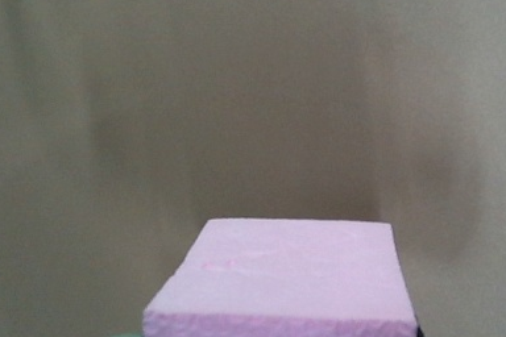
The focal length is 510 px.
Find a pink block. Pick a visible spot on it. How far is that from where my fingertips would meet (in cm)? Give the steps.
Where the fingertips would meet: pixel (293, 327), depth ≈ 16.4 cm
Pink block: pixel (278, 333), depth ≈ 10.5 cm
Ahead = object depth − fingertip depth = 10.5 − 16.4 = -5.9 cm
Right of the fingertips ≈ 0.1 cm
Down from the fingertips ≈ -2.1 cm
Total distance = √(ahead² + right² + down²) = √((-5.9)² + 0.1² + (-2.1)²) = 6.3 cm
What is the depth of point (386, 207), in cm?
18.1
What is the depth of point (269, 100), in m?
0.189
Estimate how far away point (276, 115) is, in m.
0.189
